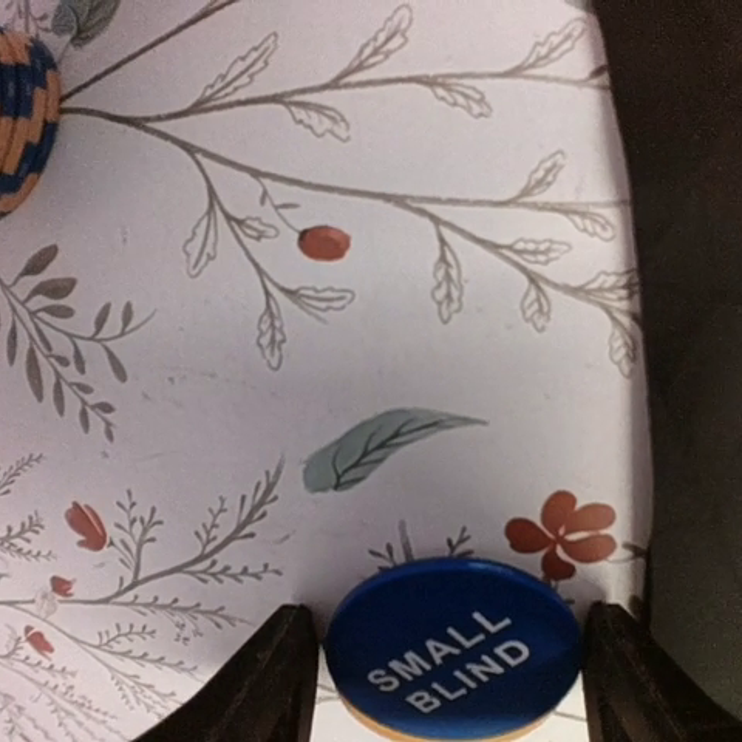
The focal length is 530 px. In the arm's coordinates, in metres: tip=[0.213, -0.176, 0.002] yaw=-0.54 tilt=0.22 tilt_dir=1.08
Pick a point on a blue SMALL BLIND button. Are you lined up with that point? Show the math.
Blue SMALL BLIND button: at (445, 648)
Going straight down, the gripper lands at: (449, 630)
Error right in the picture ≈ -0.001 m
Error up in the picture ≈ 0.001 m
Picture right, in the arm's axes = (cos(yaw), sin(yaw)) = (cos(-0.54), sin(-0.54)) = (0.858, -0.514)
Picture up, in the arm's axes = (-sin(yaw), cos(yaw)) = (0.514, 0.858)
Move = error right · picture right + error up · picture up = -0.001 · (0.858, -0.514) + 0.001 · (0.514, 0.858) = (0.000, 0.001) m
Target = tip + move = (0.213, -0.176) + (0.000, 0.001) = (0.213, -0.175) m
Distance to move = √(0.000² + 0.001²) = 0.001 m
Lined up (within 0.02 m)? 0.001 < 0.02, so yes
